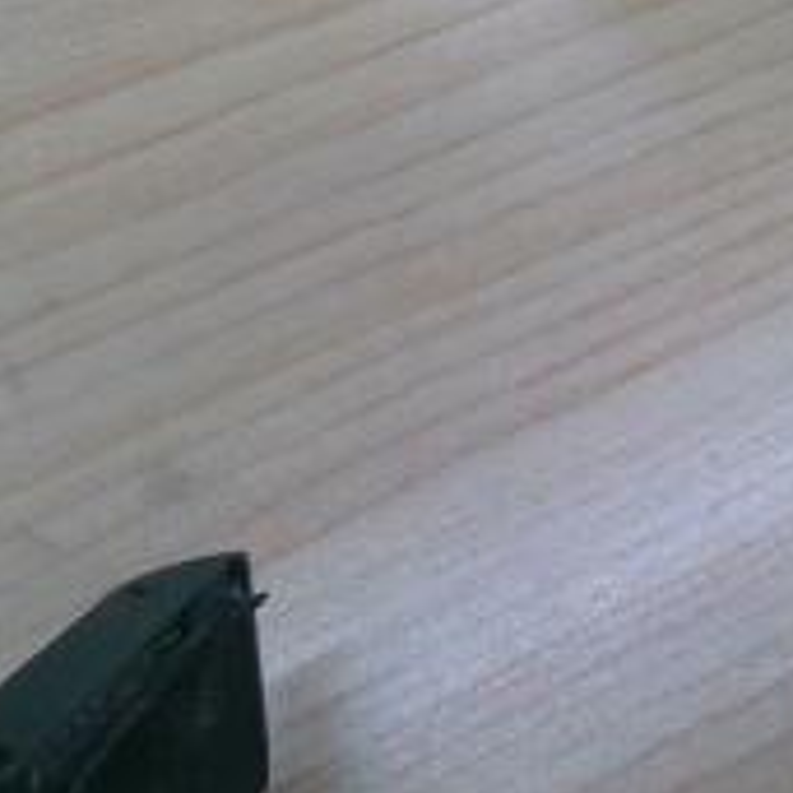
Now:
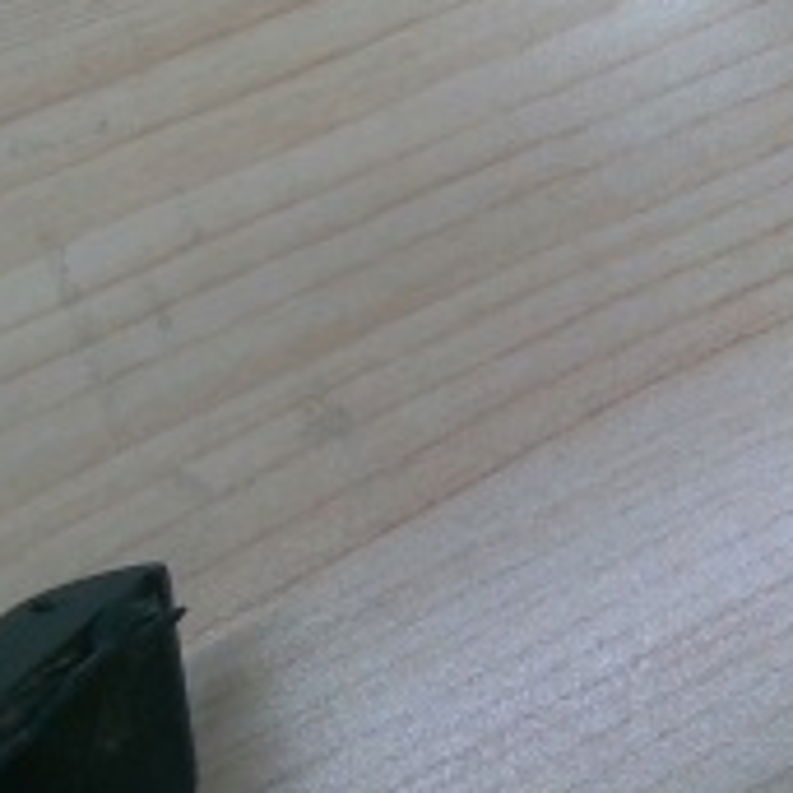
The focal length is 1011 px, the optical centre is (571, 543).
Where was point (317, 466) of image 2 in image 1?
[159, 527]
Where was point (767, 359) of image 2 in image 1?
[566, 434]
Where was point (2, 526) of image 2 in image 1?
out of view
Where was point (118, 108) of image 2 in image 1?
out of view
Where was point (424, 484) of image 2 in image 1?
[256, 545]
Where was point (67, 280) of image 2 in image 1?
out of view
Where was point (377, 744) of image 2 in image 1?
hidden
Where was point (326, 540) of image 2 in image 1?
hidden
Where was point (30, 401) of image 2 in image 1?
out of view
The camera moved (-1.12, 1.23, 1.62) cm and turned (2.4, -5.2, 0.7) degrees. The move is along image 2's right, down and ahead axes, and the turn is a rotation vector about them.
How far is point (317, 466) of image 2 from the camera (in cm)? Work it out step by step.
Same point in image 1: (159, 527)
Lens distortion: small
Corrected for the turn = (159, 527) rotated by (-2.4, 5.2, -0.7) degrees = (262, 574)
Shift in y = 574 - 466 = 108 px
Pixels from centre = 574 - 543 = 31 px
Depth = (focal length * move down - pixels from centre * move ahead) / shift = (1011 * 1.23 - 31 * 1.62) / 108 = (1243.53 - 50.22) / 108 = 1193.31 / 108 = 11.0 cm
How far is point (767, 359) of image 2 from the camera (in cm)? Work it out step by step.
Same point in image 1: (566, 434)
Lens distortion: small
Corrected for the turn = (566, 434) rotated by (-2.4, 5.2, -0.7) degrees = (657, 476)
Shift in y = 476 - 359 = 117 px
Pixels from centre = 476 - 543 = -67 px
Depth = (focal length * move down - pixels from centre * move ahead) / shift = (1011 * 1.23 - (-67) * 1.62) / 117 = (1243.53 - (-108.54)) / 117 = 1352.07 / 117 = 11.6 cm
